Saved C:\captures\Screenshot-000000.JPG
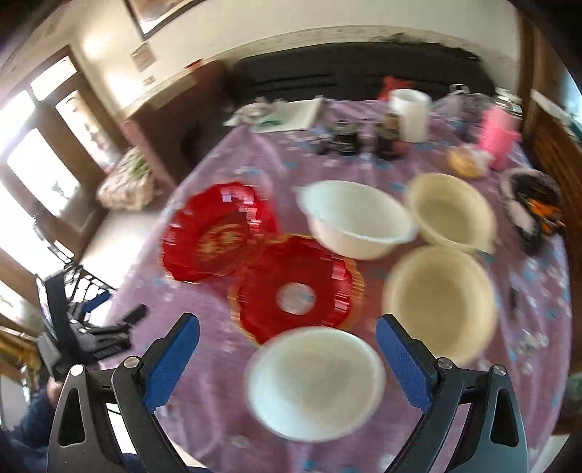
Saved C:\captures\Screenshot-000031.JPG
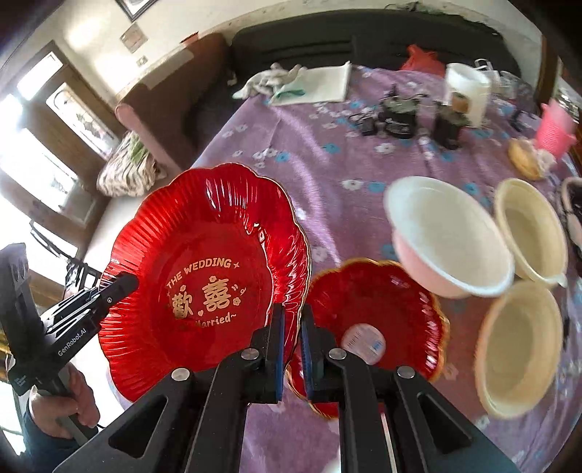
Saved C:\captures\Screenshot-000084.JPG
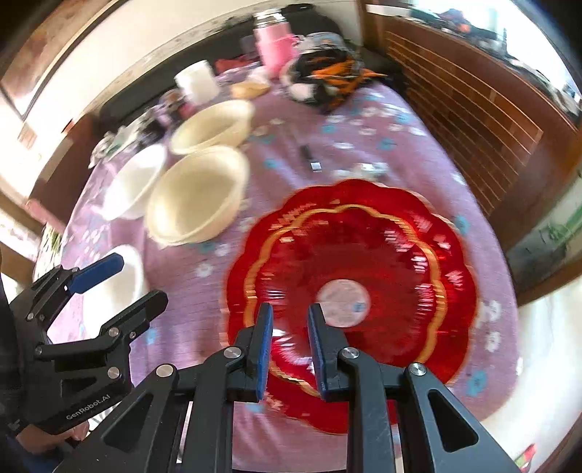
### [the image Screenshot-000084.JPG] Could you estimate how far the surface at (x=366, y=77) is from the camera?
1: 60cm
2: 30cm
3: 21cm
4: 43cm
2: 30cm

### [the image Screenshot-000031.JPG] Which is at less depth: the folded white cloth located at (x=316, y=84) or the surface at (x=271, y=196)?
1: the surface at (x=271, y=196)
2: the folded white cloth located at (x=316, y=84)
1: the surface at (x=271, y=196)

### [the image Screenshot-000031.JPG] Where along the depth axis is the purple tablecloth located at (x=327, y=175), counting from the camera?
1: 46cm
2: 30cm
2: 30cm

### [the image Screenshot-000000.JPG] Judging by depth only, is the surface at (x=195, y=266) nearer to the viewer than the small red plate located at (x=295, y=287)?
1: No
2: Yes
1: No

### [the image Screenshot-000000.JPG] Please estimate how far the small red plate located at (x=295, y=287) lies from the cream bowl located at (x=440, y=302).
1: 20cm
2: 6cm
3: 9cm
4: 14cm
1: 20cm

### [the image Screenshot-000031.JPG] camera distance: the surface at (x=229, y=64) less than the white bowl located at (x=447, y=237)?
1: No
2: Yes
1: No

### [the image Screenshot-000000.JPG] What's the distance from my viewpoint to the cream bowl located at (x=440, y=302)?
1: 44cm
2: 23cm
2: 23cm

